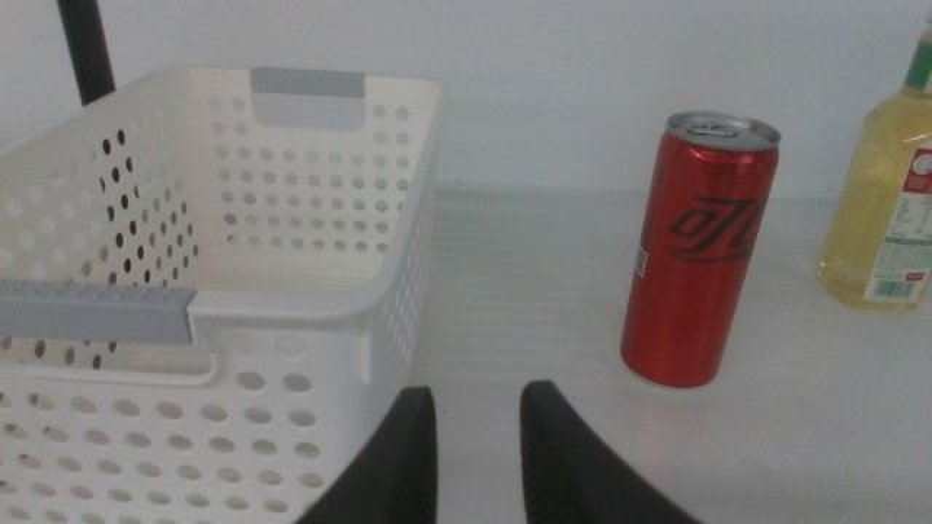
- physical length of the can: 5.9 inches
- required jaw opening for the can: 2.2 inches
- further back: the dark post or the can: The dark post
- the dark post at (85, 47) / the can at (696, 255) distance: 14.5 inches
